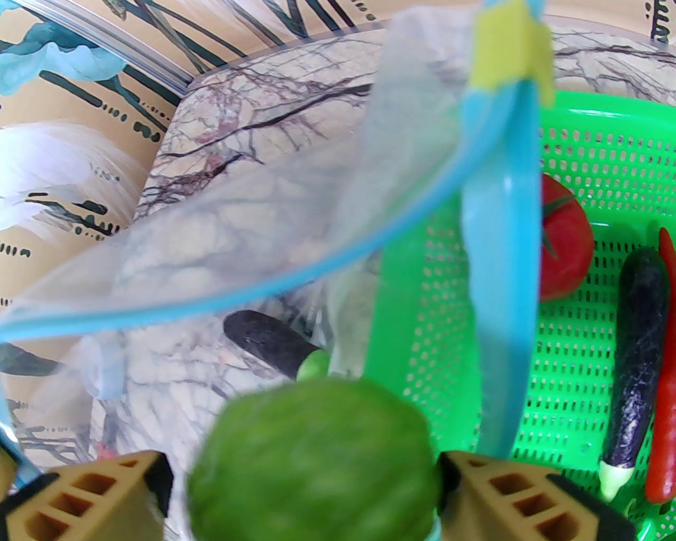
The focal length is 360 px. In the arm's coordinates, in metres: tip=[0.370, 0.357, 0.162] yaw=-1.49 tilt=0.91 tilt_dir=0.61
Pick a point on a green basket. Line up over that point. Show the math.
Green basket: pixel (430, 322)
Where the gripper would land: (313, 450)
Gap right in the image ≈ 0.012 m
Gap up in the image ≈ 0.046 m
Image right, in the arm's axes = (cos(yaw), sin(yaw)) = (cos(-1.49), sin(-1.49)) = (0.081, -0.997)
Image up, in the arm's axes = (-sin(yaw), cos(yaw)) = (0.997, 0.081)
Move = gap right · image right + gap up · image up = 0.012 · (0.081, -0.997) + 0.046 · (0.997, 0.081) = (0.047, -0.008) m
Target = tip + move = (0.370, 0.357) + (0.047, -0.008) = (0.417, 0.349) m
Length of the move = √(0.047² + (-0.008)²) = 0.048 m
Lined up before the move (within 0.02 m)? 0.048 ≥ 0.02, so no
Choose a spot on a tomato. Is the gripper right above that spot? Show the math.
Tomato: pixel (569, 250)
Where the gripper would land: (313, 450)
Gap right in the image ≈ 0.092 m
Gap up in the image ≈ 0.070 m
Image right, in the arm's axes = (cos(yaw), sin(yaw)) = (cos(-1.49), sin(-1.49)) = (0.081, -0.997)
Image up, in the arm's axes = (-sin(yaw), cos(yaw)) = (0.997, 0.081)
Move = gap right · image right + gap up · image up = 0.092 · (0.081, -0.997) + 0.070 · (0.997, 0.081) = (0.077, -0.086) m
Target = tip + move = (0.370, 0.357) + (0.077, -0.086) = (0.447, 0.271) m
Length of the move = √(0.077² + (-0.086)²) = 0.115 m
Lined up (within 0.02 m)? 0.115 ≥ 0.02, so no
